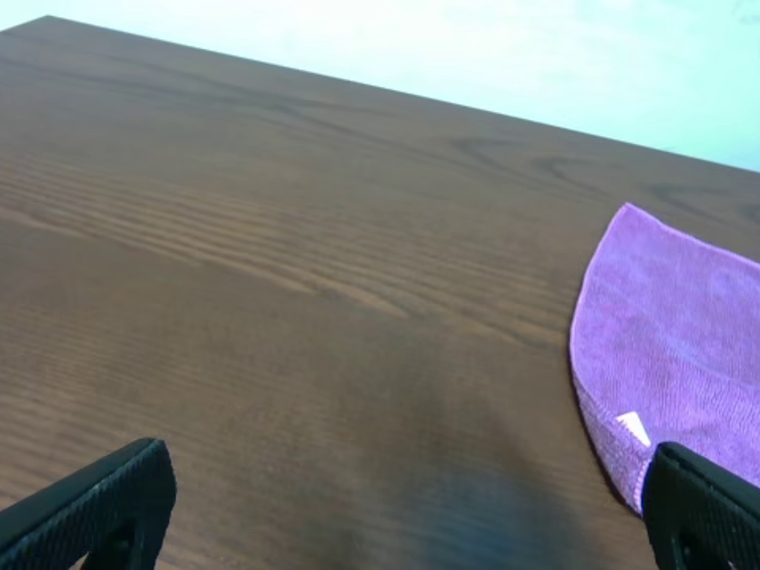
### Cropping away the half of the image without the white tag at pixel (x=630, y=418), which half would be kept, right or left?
right

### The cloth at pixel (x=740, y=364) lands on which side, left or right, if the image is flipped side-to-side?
left

